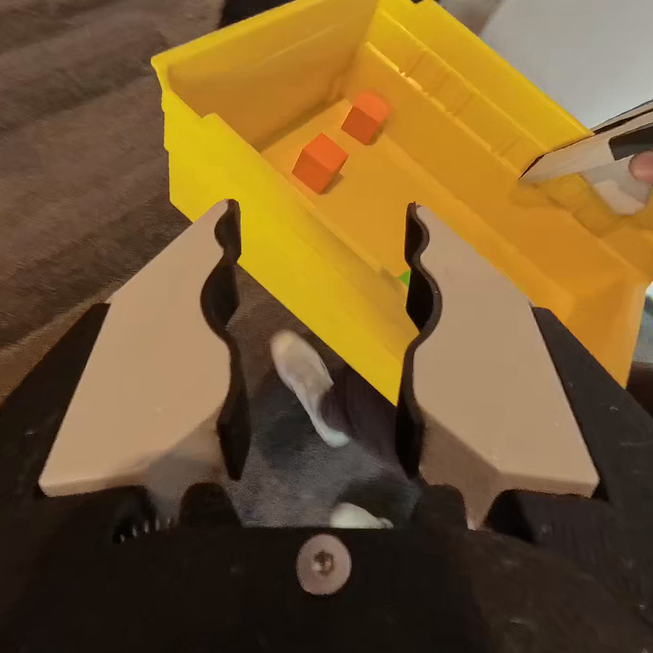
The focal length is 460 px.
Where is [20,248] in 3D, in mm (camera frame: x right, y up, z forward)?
(-738, 201, 1091)

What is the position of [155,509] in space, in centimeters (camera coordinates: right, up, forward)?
(-2.4, -2.4, 6.9)

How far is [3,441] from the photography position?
7.1 cm

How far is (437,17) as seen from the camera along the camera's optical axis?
0.281 meters

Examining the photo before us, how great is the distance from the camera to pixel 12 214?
110.2 centimetres

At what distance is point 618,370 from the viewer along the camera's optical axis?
0.271 m

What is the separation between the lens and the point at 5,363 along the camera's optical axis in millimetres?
1039

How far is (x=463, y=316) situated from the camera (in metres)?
0.091

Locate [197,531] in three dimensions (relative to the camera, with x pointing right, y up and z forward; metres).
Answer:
(-0.015, -0.023, 0.059)

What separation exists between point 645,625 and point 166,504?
0.059m

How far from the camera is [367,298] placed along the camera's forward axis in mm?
201

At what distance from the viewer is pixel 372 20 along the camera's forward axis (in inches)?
11.86

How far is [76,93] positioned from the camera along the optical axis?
121.1 centimetres
